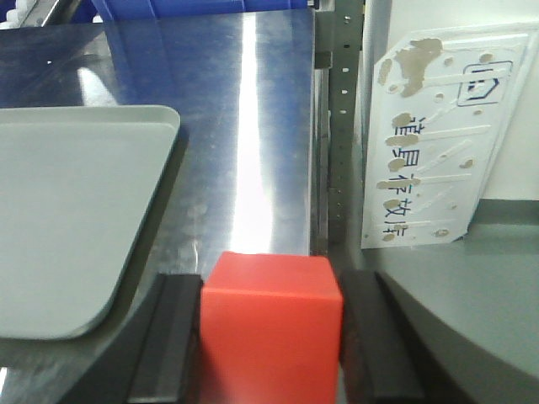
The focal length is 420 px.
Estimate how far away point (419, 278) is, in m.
1.10
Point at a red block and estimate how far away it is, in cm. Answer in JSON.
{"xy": [271, 323], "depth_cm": 9.5}
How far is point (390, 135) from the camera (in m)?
0.91
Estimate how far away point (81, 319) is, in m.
0.28
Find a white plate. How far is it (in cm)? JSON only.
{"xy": [80, 219], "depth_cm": 33.9}
